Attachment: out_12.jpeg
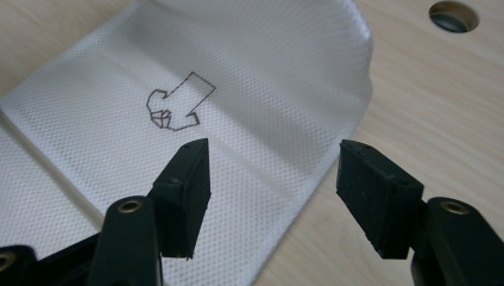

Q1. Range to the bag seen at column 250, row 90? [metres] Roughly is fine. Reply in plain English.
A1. About 0.26 meters.

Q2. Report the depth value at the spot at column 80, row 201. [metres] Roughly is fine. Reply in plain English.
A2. About 0.22 meters from the camera.

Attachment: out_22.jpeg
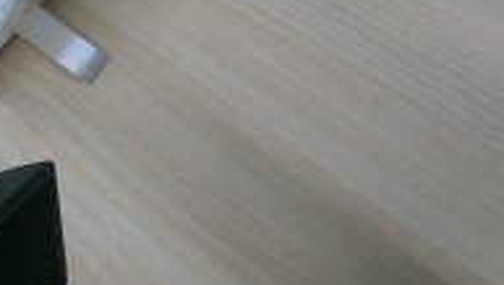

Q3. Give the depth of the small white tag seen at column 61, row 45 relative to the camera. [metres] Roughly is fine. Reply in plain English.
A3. About 0.18 meters.

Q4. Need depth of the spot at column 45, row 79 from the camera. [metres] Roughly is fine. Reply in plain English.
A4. Somewhere near 0.18 meters.

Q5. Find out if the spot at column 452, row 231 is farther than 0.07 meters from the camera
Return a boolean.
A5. true

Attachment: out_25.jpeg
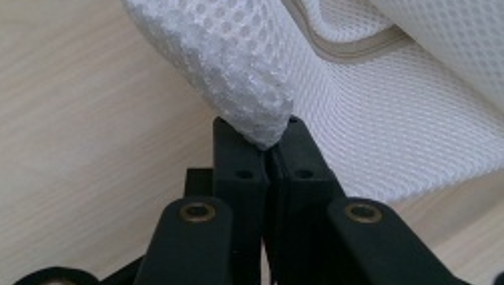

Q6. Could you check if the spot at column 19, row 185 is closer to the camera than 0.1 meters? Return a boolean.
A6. false

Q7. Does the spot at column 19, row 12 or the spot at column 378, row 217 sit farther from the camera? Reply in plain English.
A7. The spot at column 19, row 12.

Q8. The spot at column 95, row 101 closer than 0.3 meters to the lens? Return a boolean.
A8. true

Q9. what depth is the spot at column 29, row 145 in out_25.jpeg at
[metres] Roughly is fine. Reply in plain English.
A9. 0.17 meters, roughly.

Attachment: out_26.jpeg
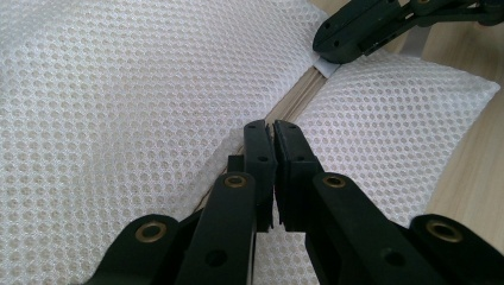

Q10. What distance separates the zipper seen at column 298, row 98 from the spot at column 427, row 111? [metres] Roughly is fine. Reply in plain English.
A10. Roughly 0.07 meters.

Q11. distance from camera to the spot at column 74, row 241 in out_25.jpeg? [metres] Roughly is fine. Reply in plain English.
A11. Somewhere near 0.16 meters.

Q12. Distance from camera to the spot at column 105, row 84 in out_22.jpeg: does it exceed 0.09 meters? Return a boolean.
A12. true

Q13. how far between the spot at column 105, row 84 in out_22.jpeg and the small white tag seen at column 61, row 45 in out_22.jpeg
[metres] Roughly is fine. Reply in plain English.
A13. Roughly 0.02 meters.

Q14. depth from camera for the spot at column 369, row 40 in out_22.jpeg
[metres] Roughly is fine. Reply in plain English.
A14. The spot at column 369, row 40 in out_22.jpeg sits about 0.16 meters away.

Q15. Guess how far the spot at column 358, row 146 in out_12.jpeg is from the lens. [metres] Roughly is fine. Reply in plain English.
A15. Roughly 0.09 meters.

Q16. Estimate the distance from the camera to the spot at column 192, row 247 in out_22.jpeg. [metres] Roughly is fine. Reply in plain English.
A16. Its depth is about 0.16 meters.

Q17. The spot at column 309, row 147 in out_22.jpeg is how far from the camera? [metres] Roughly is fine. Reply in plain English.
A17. The depth is 0.16 meters.

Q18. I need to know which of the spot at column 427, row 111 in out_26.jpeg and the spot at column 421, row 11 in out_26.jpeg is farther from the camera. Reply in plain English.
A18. I think the spot at column 427, row 111 in out_26.jpeg.

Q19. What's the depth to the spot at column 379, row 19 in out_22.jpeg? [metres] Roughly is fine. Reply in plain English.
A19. Approximately 0.16 meters.

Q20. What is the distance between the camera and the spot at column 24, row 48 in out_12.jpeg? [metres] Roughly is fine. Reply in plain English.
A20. I'd estimate 0.30 meters.

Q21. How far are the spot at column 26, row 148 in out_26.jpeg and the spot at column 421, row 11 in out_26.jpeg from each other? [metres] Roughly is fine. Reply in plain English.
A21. They're about 0.18 meters apart.

